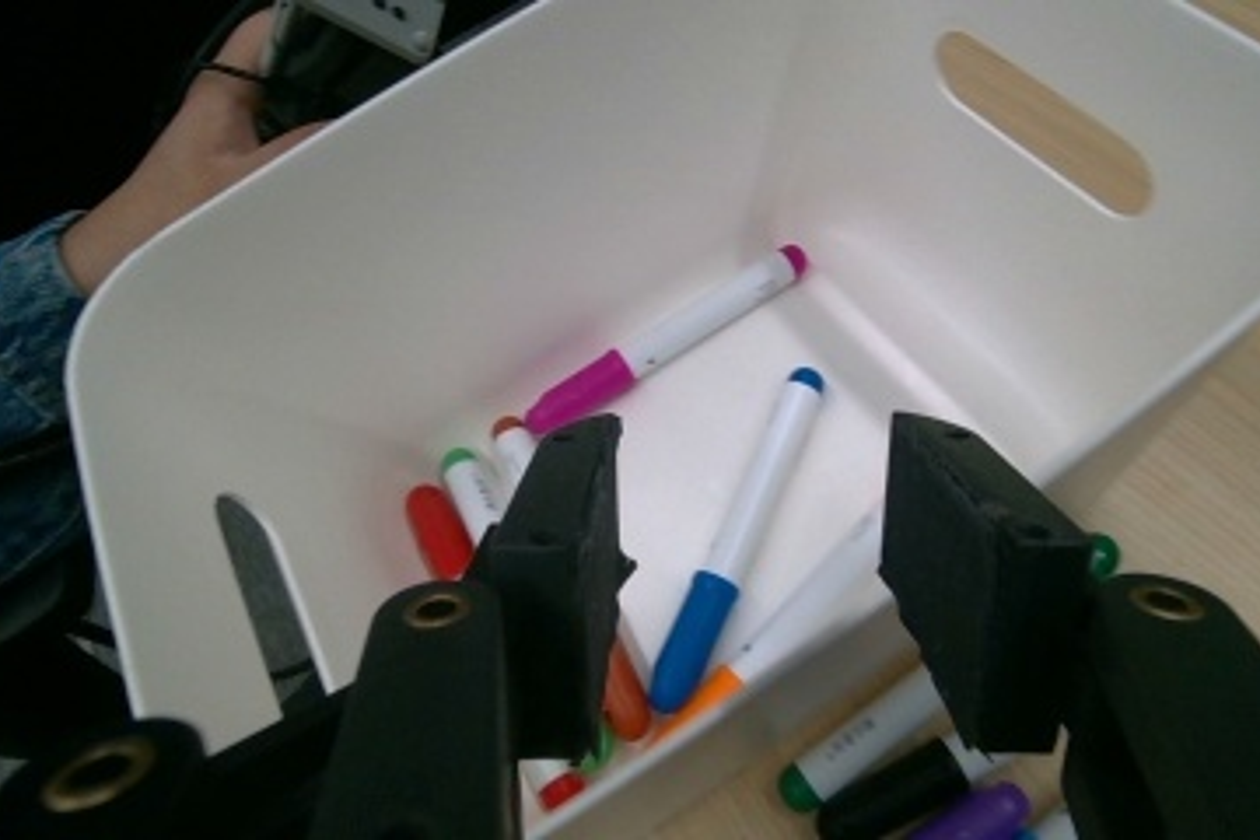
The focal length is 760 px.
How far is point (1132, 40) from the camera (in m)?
0.180
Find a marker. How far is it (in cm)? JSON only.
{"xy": [768, 274], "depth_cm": 31.3}
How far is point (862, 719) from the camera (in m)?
0.238
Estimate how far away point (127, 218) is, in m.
0.279
